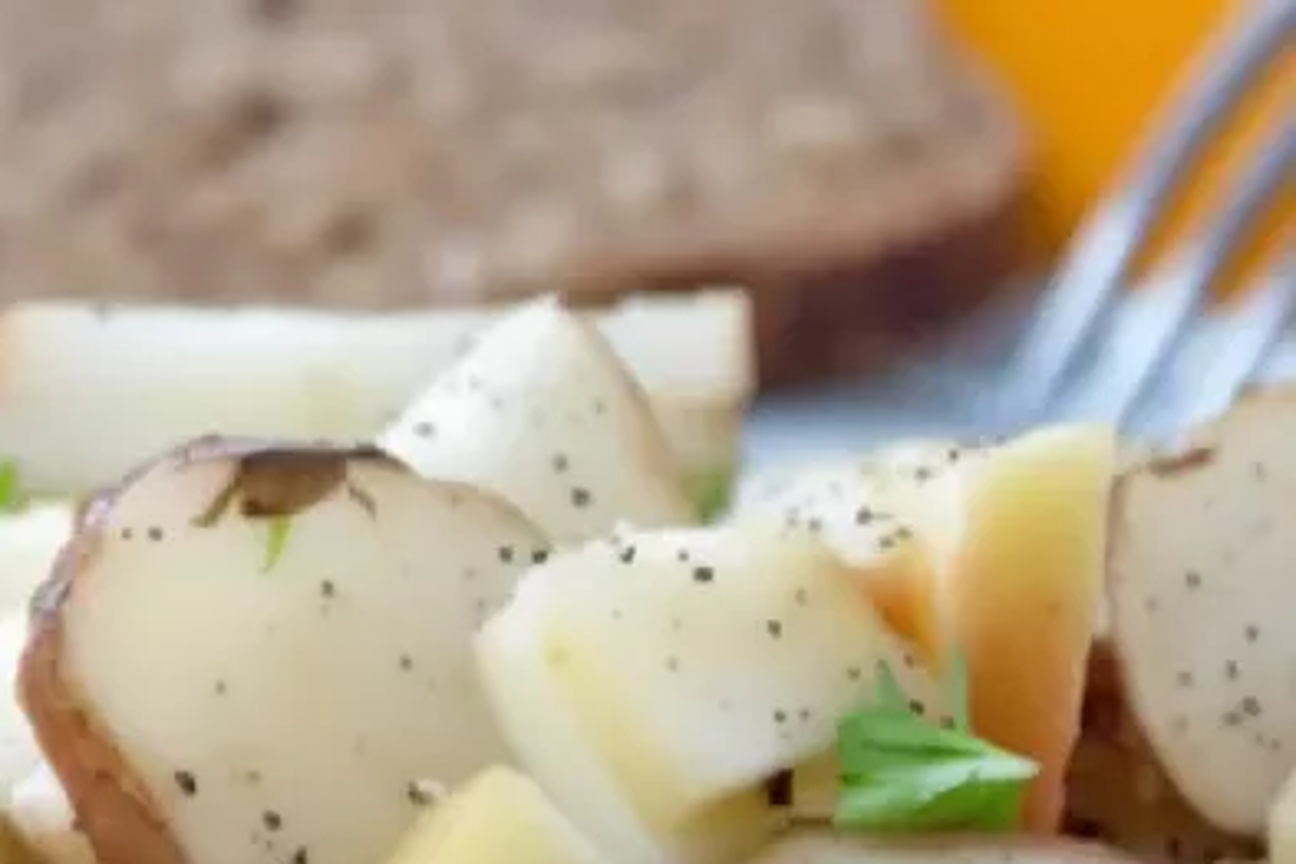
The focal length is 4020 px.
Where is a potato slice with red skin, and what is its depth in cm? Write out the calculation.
Position in the image: (272, 667)
Edge pixels: (80, 826), (476, 489)
Size in the image = √((476 - 80)² + (826 - 489)²) = 520 px
True size ≈ 2.8 cm
Distance from the camera = focal length × true size / size in the image = 4020 × 2.8 / 520 = 21.6 cm
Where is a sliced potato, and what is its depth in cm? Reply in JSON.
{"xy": [265, 384], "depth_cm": 26.5}
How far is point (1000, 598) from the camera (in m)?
0.219
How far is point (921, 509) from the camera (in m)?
0.225
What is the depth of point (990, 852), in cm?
21.0
